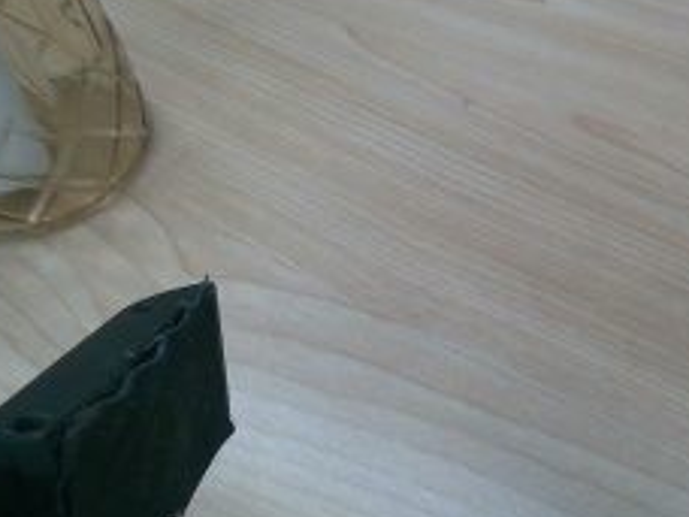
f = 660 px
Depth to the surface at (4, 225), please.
The camera is 8 inches from the surface at (4, 225).
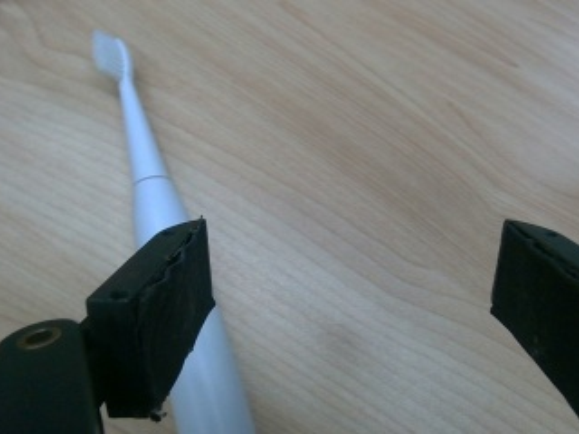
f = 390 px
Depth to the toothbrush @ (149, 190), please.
The camera is 6 inches from the toothbrush @ (149, 190).
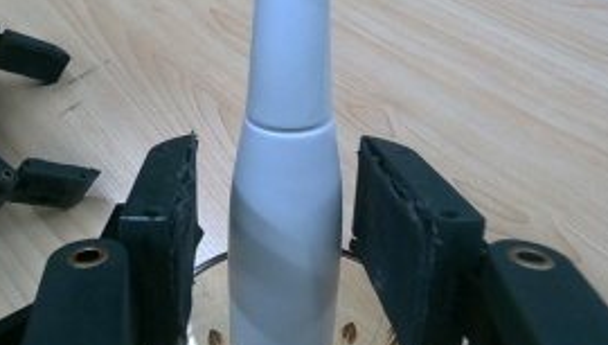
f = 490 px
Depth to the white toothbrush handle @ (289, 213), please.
The camera is 3 inches from the white toothbrush handle @ (289, 213).
